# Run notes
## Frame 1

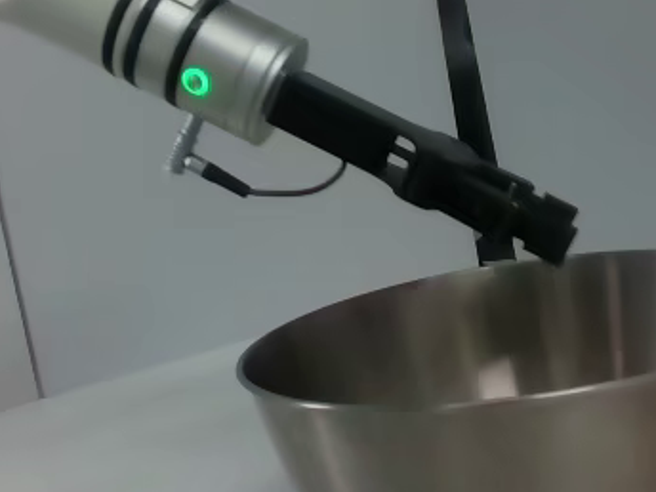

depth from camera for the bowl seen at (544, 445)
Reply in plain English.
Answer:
I'd say 37.8 cm.
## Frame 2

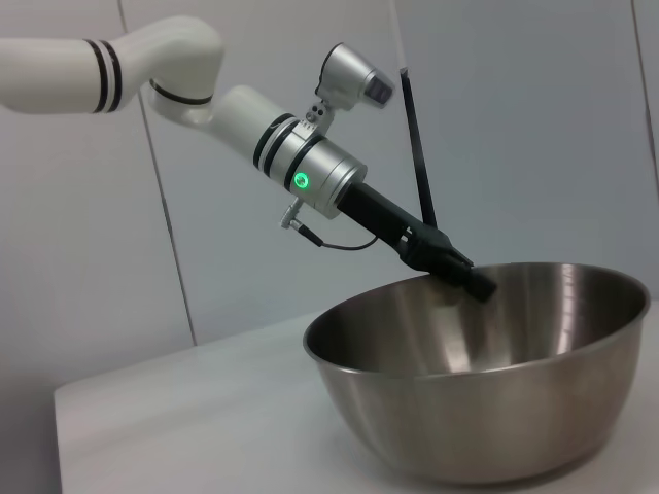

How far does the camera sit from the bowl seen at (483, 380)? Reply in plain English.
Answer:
It's about 33.7 cm away.
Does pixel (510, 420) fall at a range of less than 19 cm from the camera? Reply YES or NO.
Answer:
NO
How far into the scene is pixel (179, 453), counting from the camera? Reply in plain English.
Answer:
That's 51.4 cm.
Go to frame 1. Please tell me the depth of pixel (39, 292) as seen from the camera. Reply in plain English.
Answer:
Depth: 85.9 cm.
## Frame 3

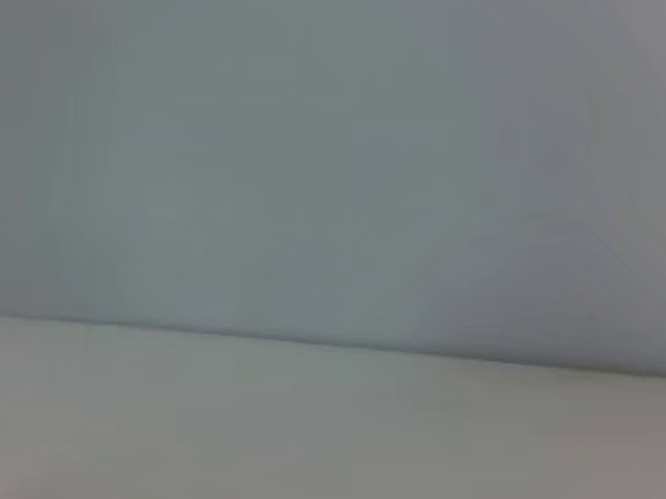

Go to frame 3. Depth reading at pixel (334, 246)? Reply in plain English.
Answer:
Its depth is about 53.6 cm.
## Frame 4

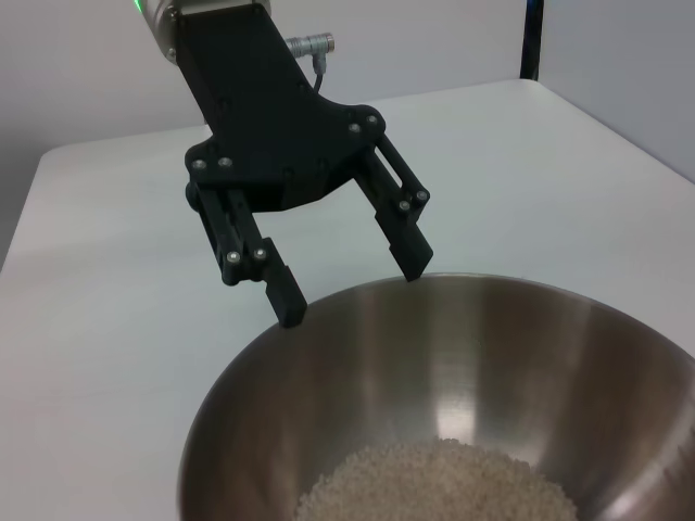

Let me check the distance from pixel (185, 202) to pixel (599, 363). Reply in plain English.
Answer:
roughly 42.6 cm
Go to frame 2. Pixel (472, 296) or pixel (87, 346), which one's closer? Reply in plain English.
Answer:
Pixel (472, 296), it seems.
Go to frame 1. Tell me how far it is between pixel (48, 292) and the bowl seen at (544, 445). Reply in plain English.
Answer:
Just about 55.9 cm.
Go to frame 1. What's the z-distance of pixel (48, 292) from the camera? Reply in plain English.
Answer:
Close to 86.2 cm.
